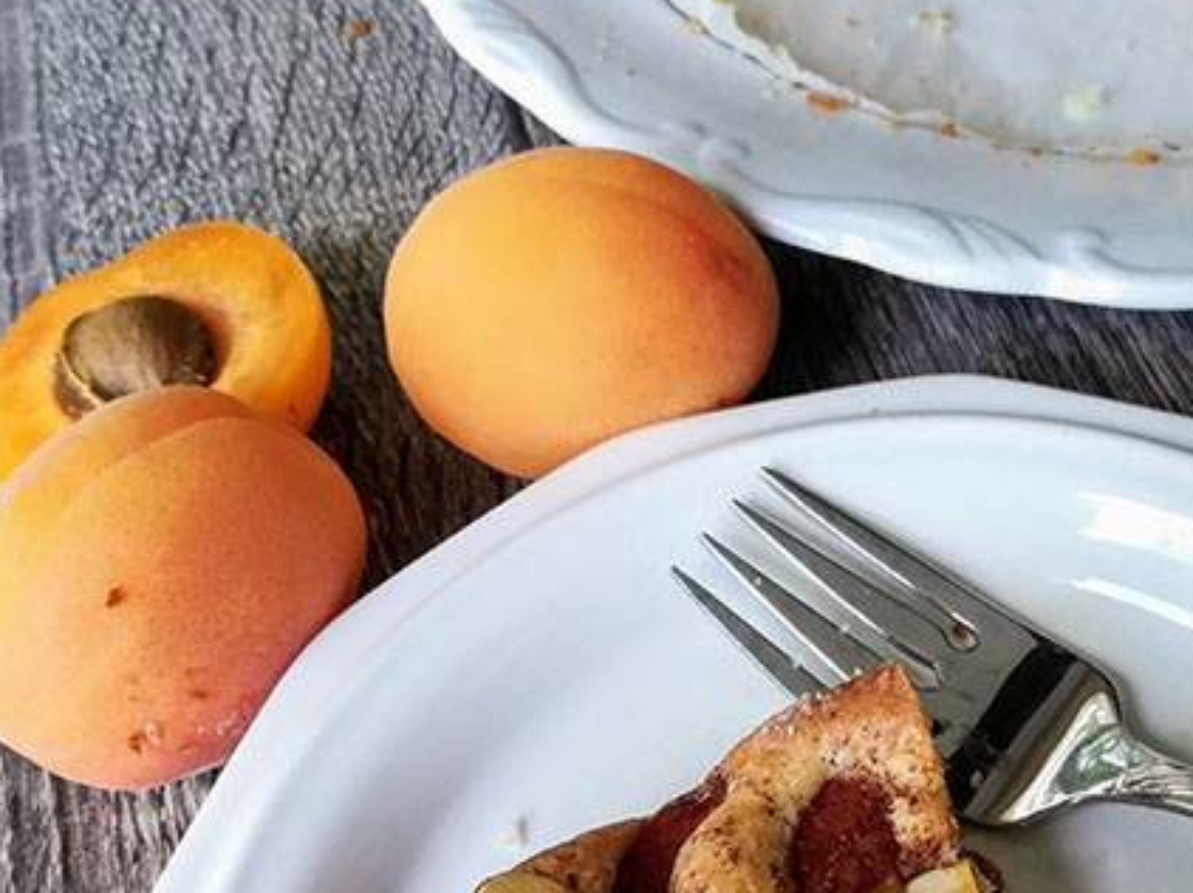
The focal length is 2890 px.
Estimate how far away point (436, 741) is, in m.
0.341
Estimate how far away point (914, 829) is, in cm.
31.5
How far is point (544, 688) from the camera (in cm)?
35.0
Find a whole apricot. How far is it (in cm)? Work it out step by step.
Pixel: (575, 306)
Edge pixels: (388, 332), (773, 278)
Size in the image = √((773 − 388)² + (332 − 278)²) = 389 px
Actual size ≈ 4.9 cm
Distance from the camera = focal length × actual size / size in the image = 2890 × 4.9 / 389 = 36.4 cm
